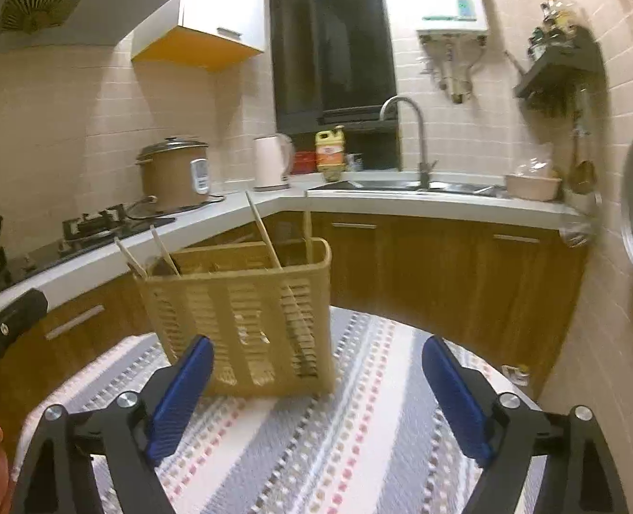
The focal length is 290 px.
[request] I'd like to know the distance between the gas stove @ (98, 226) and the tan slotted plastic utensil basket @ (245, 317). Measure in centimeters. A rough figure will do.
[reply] The distance is about 70 cm.
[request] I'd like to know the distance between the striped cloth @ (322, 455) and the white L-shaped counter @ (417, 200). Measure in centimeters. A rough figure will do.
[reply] The distance is about 73 cm.
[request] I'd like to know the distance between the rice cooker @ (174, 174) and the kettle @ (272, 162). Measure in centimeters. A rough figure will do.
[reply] The distance is about 45 cm.
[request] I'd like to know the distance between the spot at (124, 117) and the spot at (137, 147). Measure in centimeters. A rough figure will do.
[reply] The distance is about 15 cm.
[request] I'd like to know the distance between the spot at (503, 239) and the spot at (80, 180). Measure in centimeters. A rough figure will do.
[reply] The distance is about 144 cm.
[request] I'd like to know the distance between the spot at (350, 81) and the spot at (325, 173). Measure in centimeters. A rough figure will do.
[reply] The distance is about 54 cm.
